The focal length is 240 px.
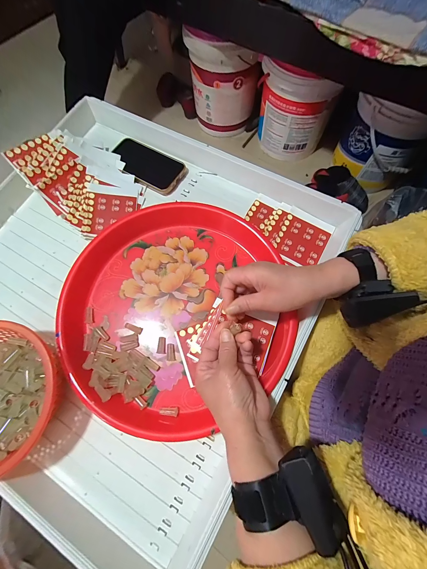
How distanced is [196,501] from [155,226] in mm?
397

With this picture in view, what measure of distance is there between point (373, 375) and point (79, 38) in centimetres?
119.9

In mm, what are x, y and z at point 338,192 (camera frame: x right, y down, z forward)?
(478, -353, 921)

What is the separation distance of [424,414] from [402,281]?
13.3 cm

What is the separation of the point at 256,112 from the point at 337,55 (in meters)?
0.564

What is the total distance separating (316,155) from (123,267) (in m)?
1.056

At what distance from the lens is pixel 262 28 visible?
68.6 centimetres

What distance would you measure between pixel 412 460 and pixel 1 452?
420mm

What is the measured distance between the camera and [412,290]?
0.828 ft

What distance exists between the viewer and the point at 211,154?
0.432 metres

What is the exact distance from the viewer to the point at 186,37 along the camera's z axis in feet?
2.941

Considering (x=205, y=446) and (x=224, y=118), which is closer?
(x=205, y=446)

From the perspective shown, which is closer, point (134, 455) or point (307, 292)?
point (307, 292)

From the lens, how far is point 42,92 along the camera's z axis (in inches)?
57.30

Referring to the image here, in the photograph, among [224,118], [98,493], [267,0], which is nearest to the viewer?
[98,493]

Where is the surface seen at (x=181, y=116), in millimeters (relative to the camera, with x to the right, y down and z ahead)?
(-169, -881, 1260)

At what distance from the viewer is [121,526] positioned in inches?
11.95

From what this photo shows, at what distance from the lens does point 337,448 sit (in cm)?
24.2

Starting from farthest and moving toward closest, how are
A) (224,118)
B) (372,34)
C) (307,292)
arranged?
(224,118) > (372,34) > (307,292)

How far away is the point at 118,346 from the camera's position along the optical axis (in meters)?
0.353

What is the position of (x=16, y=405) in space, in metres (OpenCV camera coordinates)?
(-0.239, 0.147, 0.292)

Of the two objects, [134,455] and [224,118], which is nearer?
[134,455]

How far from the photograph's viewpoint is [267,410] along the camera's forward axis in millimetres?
268
